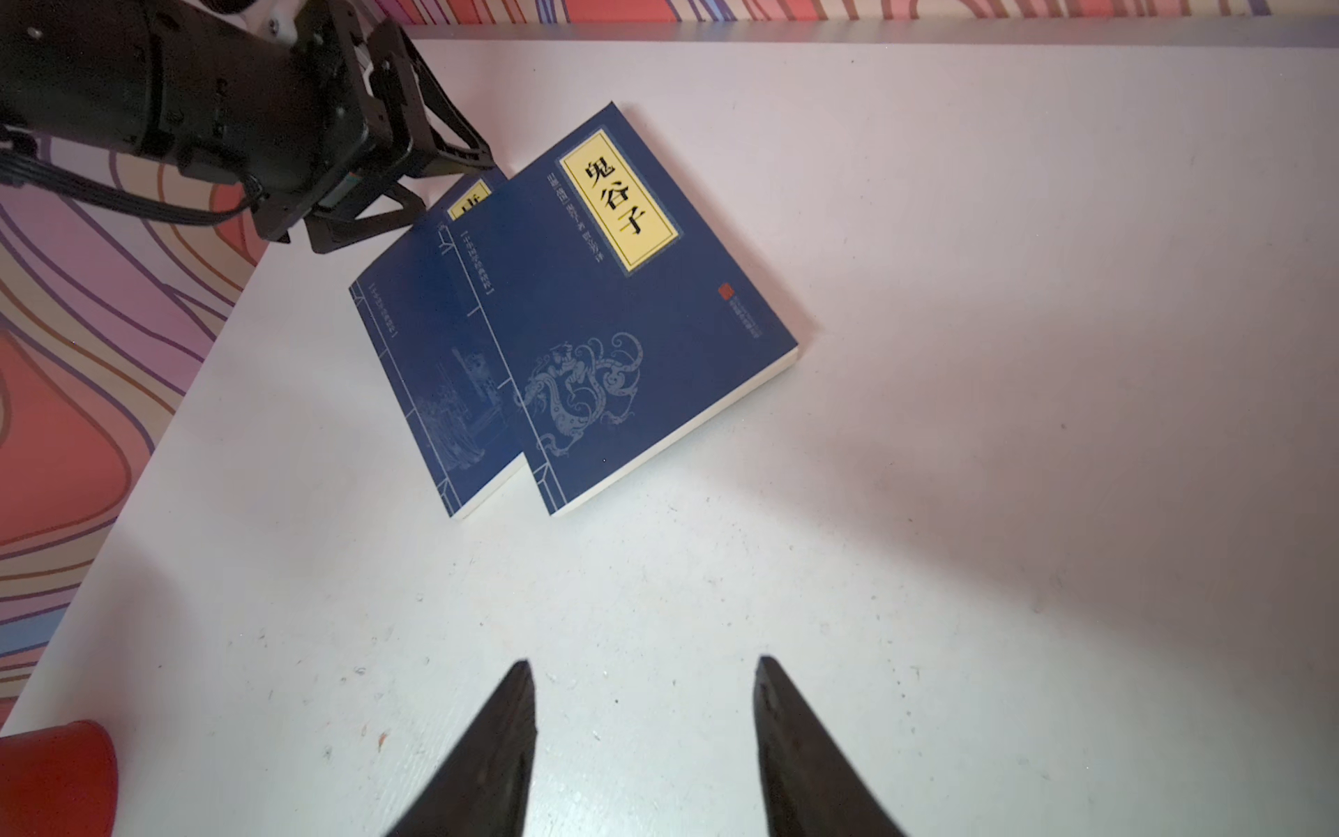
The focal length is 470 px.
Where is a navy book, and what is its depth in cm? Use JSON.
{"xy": [415, 300], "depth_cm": 29.4}
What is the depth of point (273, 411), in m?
0.32
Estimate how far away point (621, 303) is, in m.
0.24
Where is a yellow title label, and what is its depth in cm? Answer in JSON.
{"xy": [639, 231], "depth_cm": 25.2}
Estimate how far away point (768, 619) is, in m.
0.19
